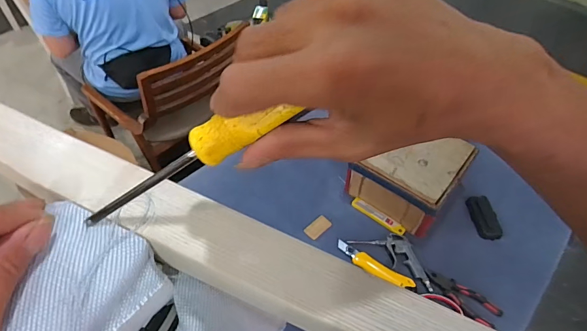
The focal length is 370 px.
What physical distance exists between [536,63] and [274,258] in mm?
169

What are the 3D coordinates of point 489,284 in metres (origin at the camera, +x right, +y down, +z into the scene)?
(0.451, 0.273, 0.846)

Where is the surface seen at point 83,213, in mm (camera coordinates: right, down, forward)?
(-132, 30, 230)

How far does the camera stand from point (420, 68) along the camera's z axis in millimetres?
144

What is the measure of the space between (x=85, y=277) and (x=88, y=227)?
32 mm

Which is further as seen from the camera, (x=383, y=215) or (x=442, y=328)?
(x=383, y=215)

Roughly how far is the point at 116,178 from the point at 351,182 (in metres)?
0.676

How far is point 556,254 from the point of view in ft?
2.349

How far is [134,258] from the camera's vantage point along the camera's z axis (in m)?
0.221

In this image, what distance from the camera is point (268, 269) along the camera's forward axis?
21.8 cm

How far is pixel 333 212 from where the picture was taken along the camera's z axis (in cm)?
86.5

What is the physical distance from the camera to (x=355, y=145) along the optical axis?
172 millimetres

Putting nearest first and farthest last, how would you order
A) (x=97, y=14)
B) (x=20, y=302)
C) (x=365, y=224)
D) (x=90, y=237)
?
(x=20, y=302) → (x=90, y=237) → (x=365, y=224) → (x=97, y=14)

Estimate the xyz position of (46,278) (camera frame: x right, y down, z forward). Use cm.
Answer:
(-13.5, 6.2, 20.1)

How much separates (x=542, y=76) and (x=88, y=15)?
4.834ft

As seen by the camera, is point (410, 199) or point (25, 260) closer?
point (25, 260)

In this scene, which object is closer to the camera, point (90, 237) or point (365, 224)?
point (90, 237)

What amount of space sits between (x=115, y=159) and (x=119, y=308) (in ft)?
0.324

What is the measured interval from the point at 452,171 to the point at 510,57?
0.679 meters

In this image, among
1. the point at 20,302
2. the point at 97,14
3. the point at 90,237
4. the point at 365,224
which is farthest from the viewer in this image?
the point at 97,14

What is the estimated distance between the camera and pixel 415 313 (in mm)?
211

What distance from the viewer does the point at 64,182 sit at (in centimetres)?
24.0

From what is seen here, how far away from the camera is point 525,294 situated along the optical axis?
2.524 feet
